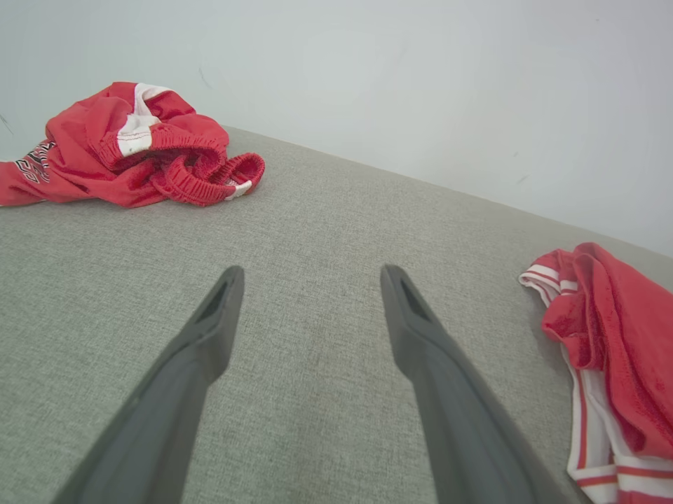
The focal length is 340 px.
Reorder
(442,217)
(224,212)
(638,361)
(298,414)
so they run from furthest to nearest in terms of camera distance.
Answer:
(442,217)
(224,212)
(638,361)
(298,414)

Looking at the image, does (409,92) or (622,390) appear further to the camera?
(409,92)

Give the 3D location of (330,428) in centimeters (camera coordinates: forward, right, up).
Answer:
(16.3, -0.3, -8.7)

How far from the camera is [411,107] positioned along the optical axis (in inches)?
22.62

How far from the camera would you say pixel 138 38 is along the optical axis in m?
0.56

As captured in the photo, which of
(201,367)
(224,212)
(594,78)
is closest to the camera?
(201,367)

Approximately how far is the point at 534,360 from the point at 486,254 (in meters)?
0.11

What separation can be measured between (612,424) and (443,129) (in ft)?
1.64

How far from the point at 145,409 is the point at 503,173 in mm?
660

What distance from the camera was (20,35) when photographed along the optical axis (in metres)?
0.56

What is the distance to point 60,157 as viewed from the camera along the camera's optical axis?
23.6cm

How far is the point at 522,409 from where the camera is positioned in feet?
0.63

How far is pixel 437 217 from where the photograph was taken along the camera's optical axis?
0.35m

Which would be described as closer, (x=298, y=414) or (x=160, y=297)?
(x=298, y=414)

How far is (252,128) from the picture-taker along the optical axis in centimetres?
61.7

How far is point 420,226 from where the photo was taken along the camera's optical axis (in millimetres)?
323

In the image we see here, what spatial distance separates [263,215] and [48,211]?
15.9 cm

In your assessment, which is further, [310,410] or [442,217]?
[442,217]

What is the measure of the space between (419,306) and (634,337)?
0.19 m

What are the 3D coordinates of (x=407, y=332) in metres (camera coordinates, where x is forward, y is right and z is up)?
(0.081, 0.017, -0.019)

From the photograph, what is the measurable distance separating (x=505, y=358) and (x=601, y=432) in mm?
61

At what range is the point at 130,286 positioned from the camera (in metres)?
0.19

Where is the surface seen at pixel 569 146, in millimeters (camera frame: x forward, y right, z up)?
(577, 378, 172)
